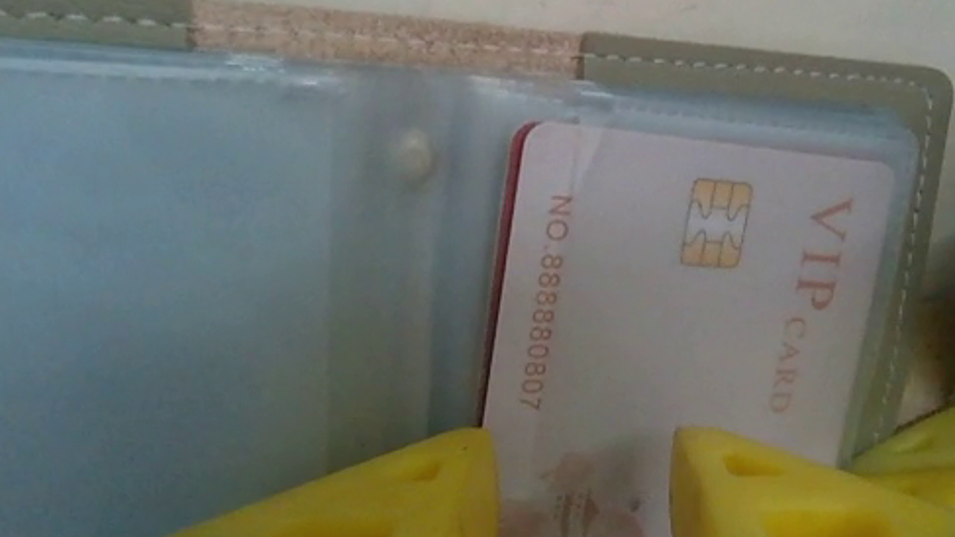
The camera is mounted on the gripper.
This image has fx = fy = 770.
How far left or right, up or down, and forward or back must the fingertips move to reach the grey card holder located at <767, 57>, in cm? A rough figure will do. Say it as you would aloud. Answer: right: three centimetres, up: four centimetres and forward: three centimetres
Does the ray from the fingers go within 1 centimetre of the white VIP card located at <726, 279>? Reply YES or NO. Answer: NO
